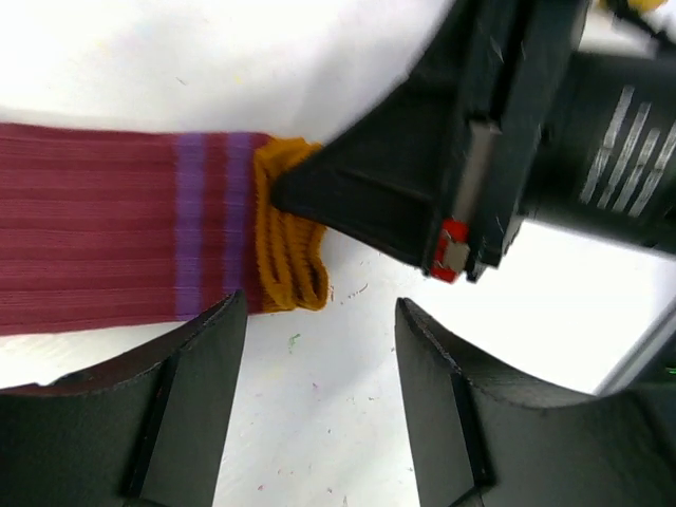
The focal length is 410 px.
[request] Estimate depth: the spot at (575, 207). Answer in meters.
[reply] Depth: 0.119 m.
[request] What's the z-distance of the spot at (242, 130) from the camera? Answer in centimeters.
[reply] It's about 18.6 cm away.
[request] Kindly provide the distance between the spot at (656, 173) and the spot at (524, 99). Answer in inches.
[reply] Looks like 1.5 in.
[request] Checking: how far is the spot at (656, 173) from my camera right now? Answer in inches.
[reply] Approximately 4.1 in.
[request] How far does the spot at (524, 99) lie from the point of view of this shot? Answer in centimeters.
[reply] That's 10.6 cm.
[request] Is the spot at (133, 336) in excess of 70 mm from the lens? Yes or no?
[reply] yes
